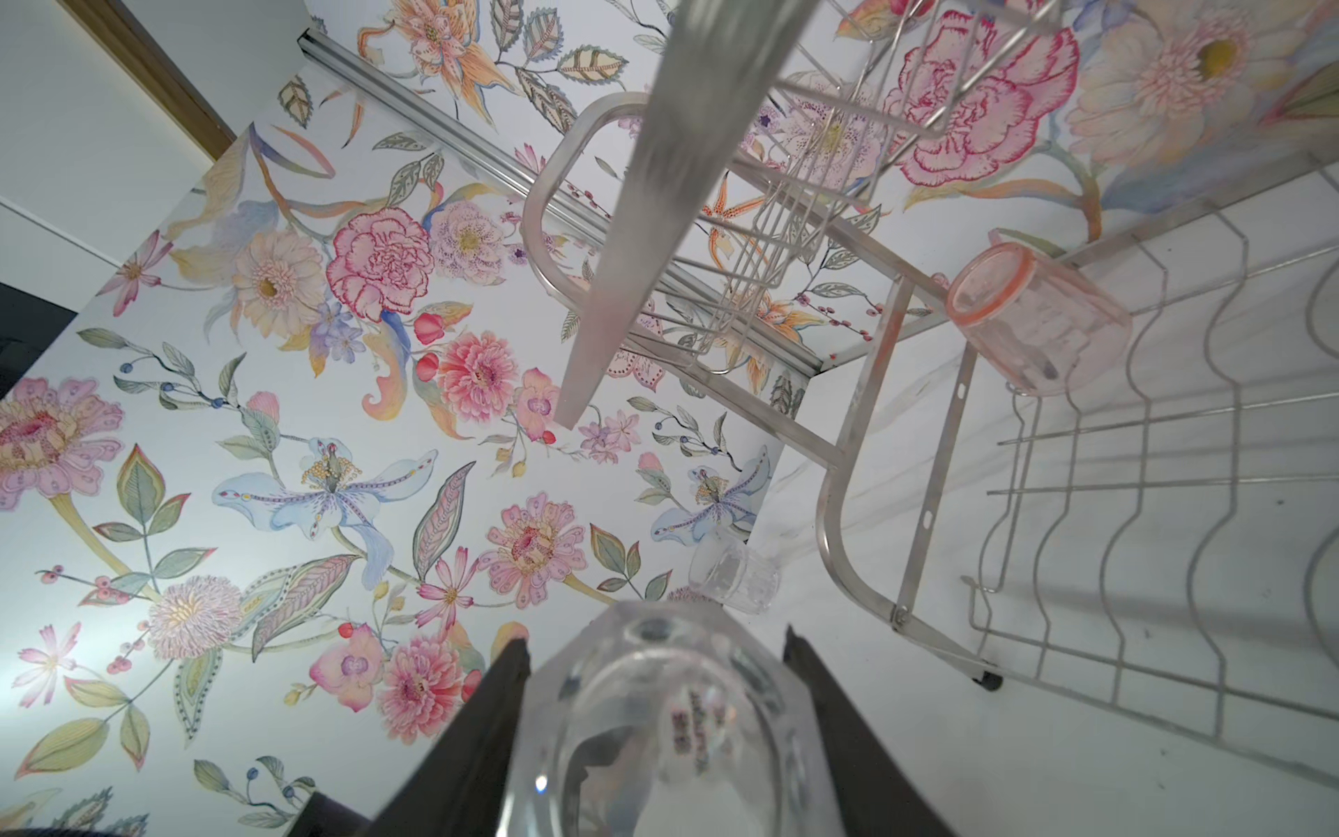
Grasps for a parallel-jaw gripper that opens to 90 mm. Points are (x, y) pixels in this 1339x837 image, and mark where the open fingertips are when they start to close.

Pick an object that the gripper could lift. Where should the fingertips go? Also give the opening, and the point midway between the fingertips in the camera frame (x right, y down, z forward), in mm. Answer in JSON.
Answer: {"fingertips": [[966, 365], [1080, 251]], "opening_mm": 85, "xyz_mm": [239, -51, 304]}

